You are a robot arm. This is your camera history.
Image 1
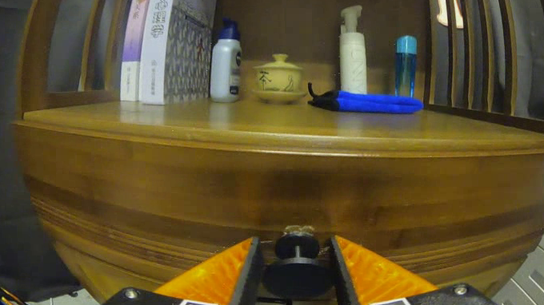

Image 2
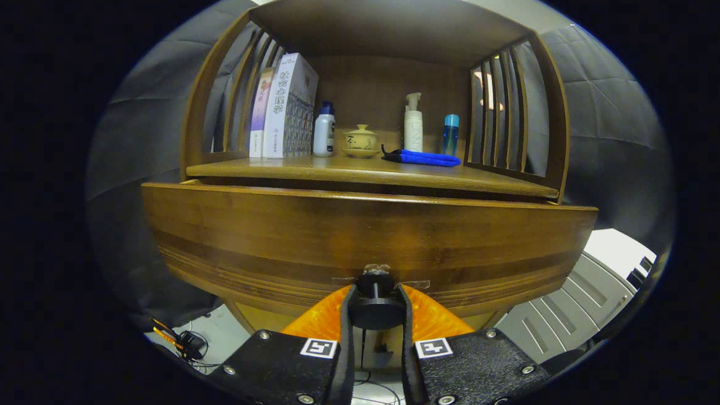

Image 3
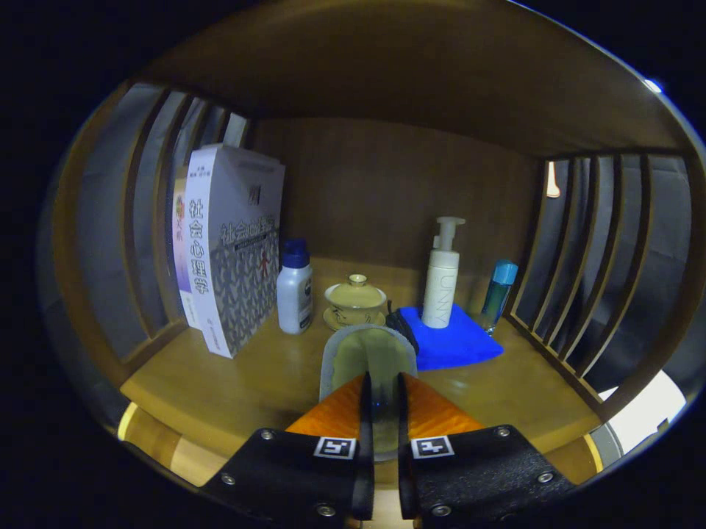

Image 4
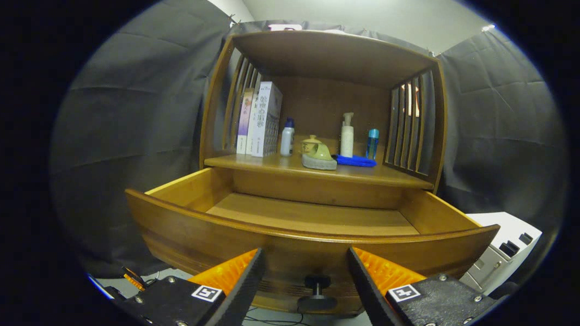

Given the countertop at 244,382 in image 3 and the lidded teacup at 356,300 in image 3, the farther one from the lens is the lidded teacup.
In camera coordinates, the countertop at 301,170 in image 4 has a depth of 13.6 in.
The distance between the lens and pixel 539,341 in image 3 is 10.8 in.
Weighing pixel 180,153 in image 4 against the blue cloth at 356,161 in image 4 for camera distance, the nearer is the blue cloth at 356,161 in image 4.
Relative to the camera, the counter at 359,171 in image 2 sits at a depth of 8.0 in.
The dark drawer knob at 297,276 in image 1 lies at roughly 4.8 in from the camera.
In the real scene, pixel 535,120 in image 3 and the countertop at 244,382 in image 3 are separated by 18.7 in, point to point.
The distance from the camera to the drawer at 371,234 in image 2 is 5.7 in.
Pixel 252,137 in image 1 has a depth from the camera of 6.0 in.
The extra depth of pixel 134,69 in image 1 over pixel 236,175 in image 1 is 6.6 in.
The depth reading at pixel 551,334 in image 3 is 9.9 in.
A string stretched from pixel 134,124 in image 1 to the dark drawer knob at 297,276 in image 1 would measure 5.7 in.
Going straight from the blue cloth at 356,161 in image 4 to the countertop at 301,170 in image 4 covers 9.4 in.
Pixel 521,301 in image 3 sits 14.4 in from the camera.
